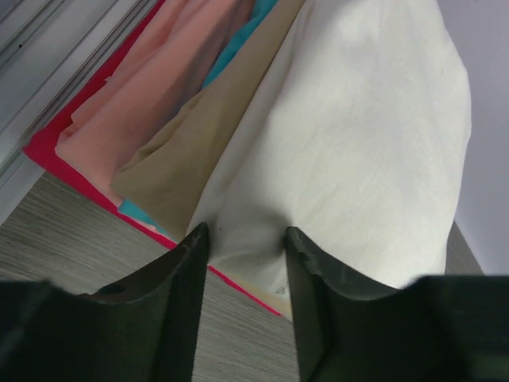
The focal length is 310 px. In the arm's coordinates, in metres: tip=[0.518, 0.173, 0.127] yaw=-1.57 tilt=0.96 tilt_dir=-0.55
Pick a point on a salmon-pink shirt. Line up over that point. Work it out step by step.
Salmon-pink shirt: pixel (130, 91)
Going straight down, the gripper lands at: (248, 231)
Error right in the image ≈ -0.036 m
Error up in the image ≈ 0.070 m
Image right, in the arm's axes = (cos(yaw), sin(yaw)) = (cos(-1.57), sin(-1.57)) = (0.001, -1.000)
Image up, in the arm's axes = (-sin(yaw), cos(yaw)) = (1.000, 0.001)
Move = error right * image right + error up * image up = -0.036 * (0.001, -1.000) + 0.070 * (1.000, 0.001) = (0.070, 0.036) m
New position = tip + move = (0.518, 0.173) + (0.070, 0.036) = (0.588, 0.209) m
Length of the move = sqrt(0.070^2 + 0.036^2) = 0.079 m
Already lined up (within 0.02 m)? 0.079 >= 0.02, so no
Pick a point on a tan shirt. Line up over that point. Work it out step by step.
Tan shirt: pixel (179, 156)
Going straight down, the gripper lands at: (248, 231)
Error right in the image ≈ -0.026 m
Error up in the image ≈ 0.035 m
Image right, in the arm's axes = (cos(yaw), sin(yaw)) = (cos(-1.57), sin(-1.57)) = (0.001, -1.000)
Image up, in the arm's axes = (-sin(yaw), cos(yaw)) = (1.000, 0.001)
Move = error right * image right + error up * image up = -0.026 * (0.001, -1.000) + 0.035 * (1.000, 0.001) = (0.035, 0.026) m
New position = tip + move = (0.518, 0.173) + (0.035, 0.026) = (0.553, 0.199) m
Length of the move = sqrt(0.035^2 + 0.026^2) = 0.044 m
Already lined up (within 0.02 m)? 0.044 >= 0.02, so no
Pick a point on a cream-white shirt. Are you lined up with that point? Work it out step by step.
Cream-white shirt: pixel (358, 143)
Going straight down, the gripper lands at: (248, 231)
Error right in the image ≈ 0.052 m
Error up in the image ≈ 0.042 m
Image right, in the arm's axes = (cos(yaw), sin(yaw)) = (cos(-1.57), sin(-1.57)) = (0.001, -1.000)
Image up, in the arm's axes = (-sin(yaw), cos(yaw)) = (1.000, 0.001)
Move = error right * image right + error up * image up = 0.052 * (0.001, -1.000) + 0.042 * (1.000, 0.001) = (0.042, -0.052) m
New position = tip + move = (0.518, 0.173) + (0.042, -0.052) = (0.560, 0.121) m
Length of the move = sqrt(0.042^2 + (-0.052)^2) = 0.067 m
Lined up (within 0.02 m)? 0.067 >= 0.02, so no
